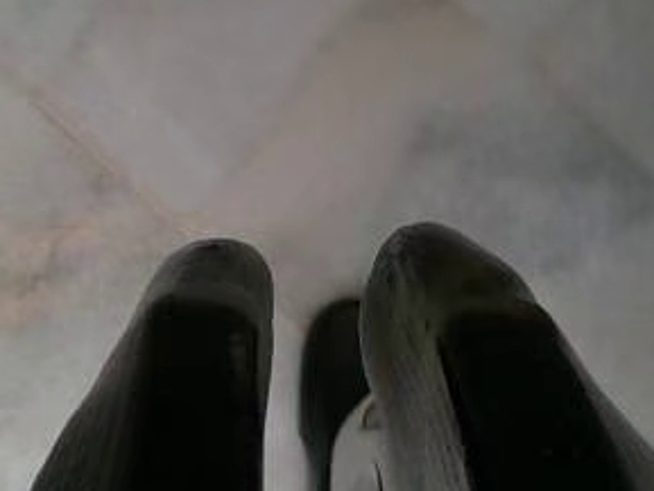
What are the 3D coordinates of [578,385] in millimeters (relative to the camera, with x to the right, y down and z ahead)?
(19, 10, 71)

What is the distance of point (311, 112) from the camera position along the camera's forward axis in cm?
66.3

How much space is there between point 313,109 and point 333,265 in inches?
4.47

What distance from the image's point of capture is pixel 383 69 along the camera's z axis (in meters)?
0.66

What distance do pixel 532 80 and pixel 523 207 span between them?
9.1 cm

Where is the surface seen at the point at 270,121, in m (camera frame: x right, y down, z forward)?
(-0.042, -0.091, 0.663)

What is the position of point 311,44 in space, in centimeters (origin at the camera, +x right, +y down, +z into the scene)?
(-1.2, -14.6, 66.2)

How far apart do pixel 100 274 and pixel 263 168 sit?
14.2cm

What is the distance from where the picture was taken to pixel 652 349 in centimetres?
67.7

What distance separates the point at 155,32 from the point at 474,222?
0.27 m

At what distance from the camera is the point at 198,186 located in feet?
2.17

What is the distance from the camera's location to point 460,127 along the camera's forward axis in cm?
66.7

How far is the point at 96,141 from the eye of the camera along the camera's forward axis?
2.163 feet

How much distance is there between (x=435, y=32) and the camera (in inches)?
26.19

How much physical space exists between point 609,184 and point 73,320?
398mm

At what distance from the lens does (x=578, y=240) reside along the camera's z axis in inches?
26.46

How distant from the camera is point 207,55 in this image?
2.167ft

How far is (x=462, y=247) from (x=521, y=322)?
1.7 centimetres
